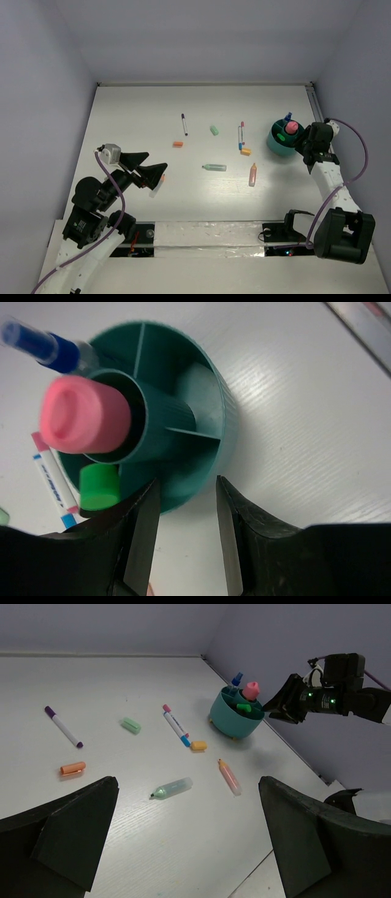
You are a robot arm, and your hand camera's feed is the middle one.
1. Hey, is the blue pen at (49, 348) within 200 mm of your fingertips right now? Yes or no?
Yes
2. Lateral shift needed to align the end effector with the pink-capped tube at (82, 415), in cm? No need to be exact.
5 cm left
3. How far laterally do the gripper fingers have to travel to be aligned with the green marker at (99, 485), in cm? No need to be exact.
6 cm left
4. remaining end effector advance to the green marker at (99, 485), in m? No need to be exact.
0.01 m
